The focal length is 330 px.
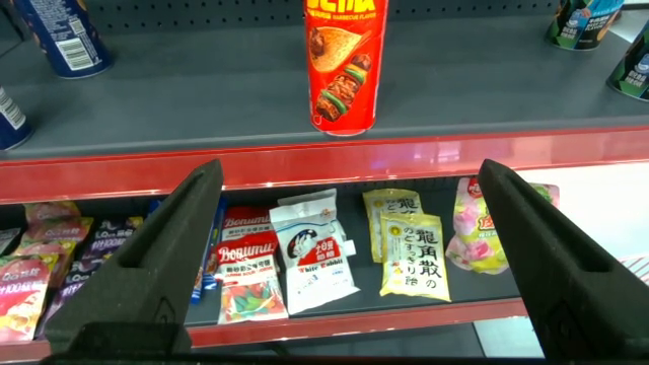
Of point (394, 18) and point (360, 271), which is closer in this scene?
point (394, 18)

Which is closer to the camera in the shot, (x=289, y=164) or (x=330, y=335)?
(x=289, y=164)

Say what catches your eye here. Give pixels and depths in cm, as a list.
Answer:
- red can (345,66): 26.5 cm

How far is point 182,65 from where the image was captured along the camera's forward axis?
44.7cm

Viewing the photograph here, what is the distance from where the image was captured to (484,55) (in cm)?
44.8

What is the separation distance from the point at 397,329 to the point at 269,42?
56.6 cm

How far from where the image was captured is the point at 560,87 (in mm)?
386

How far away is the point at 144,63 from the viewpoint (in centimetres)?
45.5

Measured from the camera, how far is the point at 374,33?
25.5 centimetres

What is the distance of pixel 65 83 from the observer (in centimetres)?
42.2

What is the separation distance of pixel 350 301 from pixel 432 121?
1.376 ft

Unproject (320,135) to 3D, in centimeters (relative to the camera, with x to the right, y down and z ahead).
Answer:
(-0.1, -4.5, 32.0)

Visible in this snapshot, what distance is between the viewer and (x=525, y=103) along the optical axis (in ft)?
1.18

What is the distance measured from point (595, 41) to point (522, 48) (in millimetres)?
90

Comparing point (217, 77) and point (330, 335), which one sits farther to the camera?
point (330, 335)

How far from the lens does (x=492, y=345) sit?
93.8 centimetres

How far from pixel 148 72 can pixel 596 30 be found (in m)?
0.59

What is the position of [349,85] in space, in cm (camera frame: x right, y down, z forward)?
(2.2, -8.0, 27.8)
